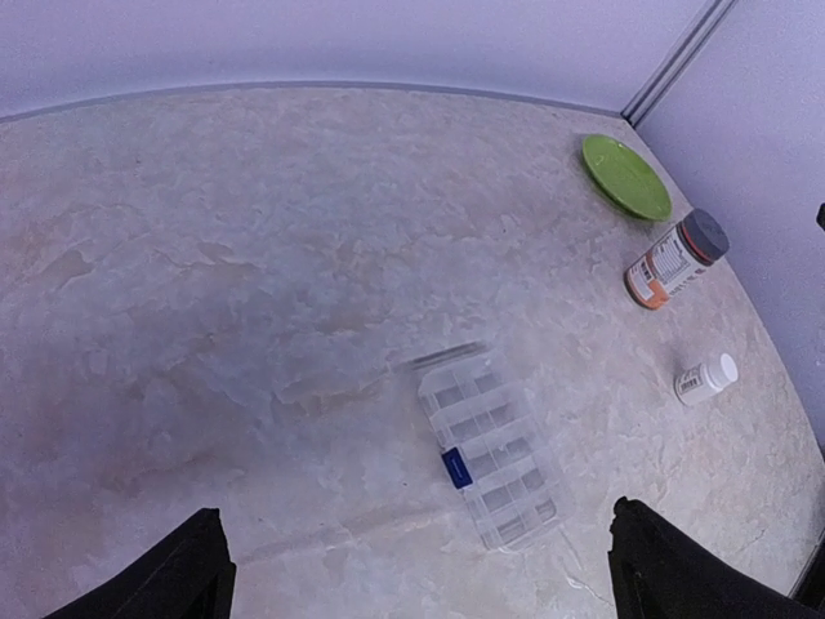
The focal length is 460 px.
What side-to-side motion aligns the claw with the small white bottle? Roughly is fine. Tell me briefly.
It's 27 centimetres right.
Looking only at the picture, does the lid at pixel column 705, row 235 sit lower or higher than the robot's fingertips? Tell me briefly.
In the picture, the lid at pixel column 705, row 235 appears higher than the robot's fingertips.
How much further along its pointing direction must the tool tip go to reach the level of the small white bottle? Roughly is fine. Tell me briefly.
About 23 centimetres, forward only.
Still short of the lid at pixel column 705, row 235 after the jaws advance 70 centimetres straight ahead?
No
